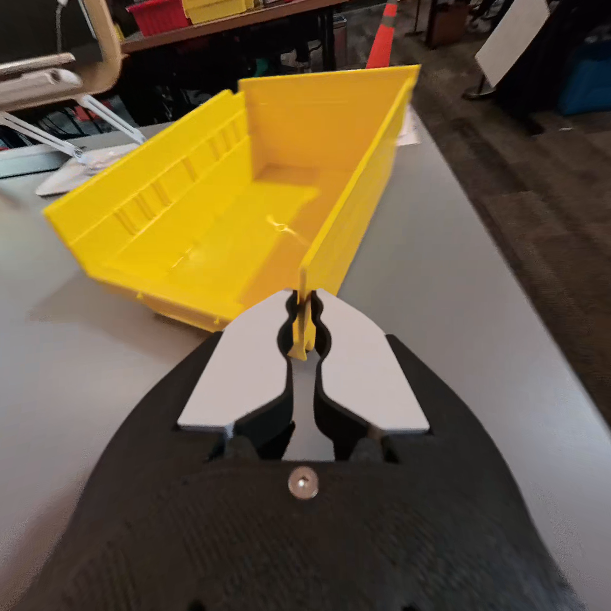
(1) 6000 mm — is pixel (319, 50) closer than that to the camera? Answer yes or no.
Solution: yes
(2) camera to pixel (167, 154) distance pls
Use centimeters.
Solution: The depth is 24.8 cm.
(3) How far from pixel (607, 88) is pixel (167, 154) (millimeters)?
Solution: That's roughly 2694 mm.
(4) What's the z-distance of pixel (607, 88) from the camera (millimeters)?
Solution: I'd estimate 1589 mm.
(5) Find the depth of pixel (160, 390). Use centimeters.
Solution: About 7.3 cm from the camera.
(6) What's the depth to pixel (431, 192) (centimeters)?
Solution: The camera is 29.6 cm from pixel (431, 192).
